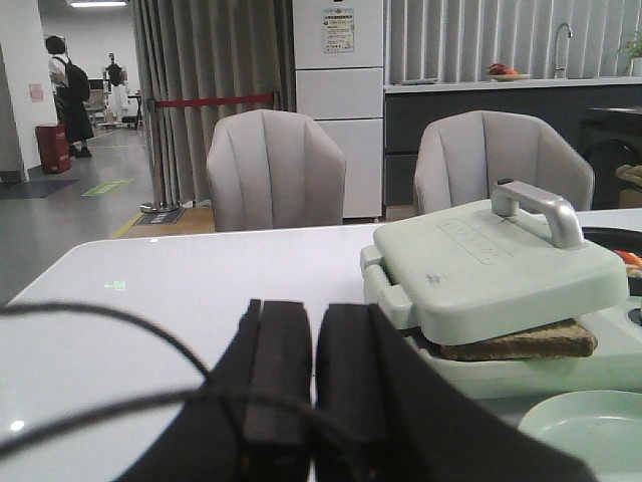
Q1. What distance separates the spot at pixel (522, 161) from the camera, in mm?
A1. 1409mm

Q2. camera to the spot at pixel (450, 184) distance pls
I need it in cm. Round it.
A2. 141cm

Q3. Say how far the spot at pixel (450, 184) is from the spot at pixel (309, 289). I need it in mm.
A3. 863mm

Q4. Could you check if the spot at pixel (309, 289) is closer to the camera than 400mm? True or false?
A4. false

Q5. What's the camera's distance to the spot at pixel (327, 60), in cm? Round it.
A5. 324cm

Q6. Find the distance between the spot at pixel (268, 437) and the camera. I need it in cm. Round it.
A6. 7cm

